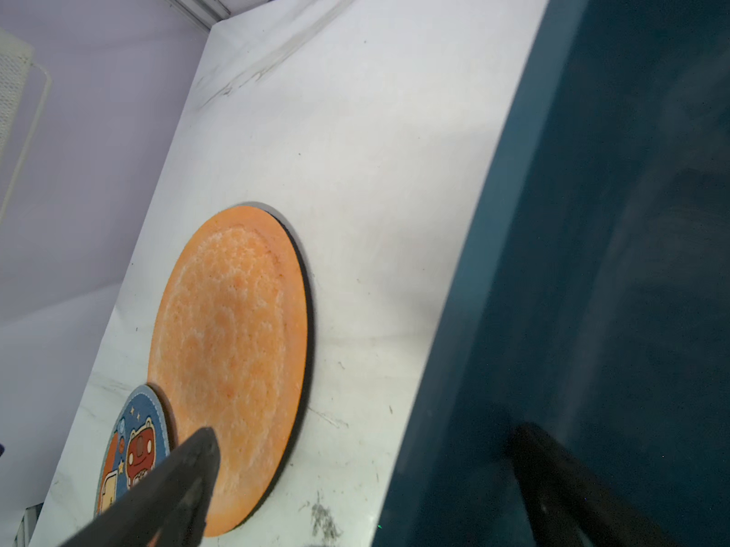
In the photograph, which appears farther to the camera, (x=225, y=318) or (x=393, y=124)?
(x=225, y=318)

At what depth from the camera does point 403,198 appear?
0.535ft

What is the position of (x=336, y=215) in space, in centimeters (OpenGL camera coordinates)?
(-1.8, 3.4, -19.0)

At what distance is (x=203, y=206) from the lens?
0.301 metres

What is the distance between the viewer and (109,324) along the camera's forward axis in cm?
40.3

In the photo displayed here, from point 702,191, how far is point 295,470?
0.205 metres

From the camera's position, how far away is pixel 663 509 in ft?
0.288

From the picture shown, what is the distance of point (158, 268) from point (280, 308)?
0.230m

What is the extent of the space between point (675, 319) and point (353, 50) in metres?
0.221

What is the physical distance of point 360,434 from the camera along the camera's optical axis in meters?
0.152

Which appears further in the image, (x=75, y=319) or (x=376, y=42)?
(x=75, y=319)

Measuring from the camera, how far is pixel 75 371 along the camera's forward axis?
427mm

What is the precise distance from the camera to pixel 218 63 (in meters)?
0.350

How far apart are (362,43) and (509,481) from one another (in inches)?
9.42

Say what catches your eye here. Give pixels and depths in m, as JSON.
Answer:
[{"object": "plain orange coaster", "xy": [228, 355], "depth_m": 0.219}]

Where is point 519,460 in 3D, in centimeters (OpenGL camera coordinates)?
(4.7, -5.3, -9.4)

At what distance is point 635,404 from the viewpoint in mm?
95
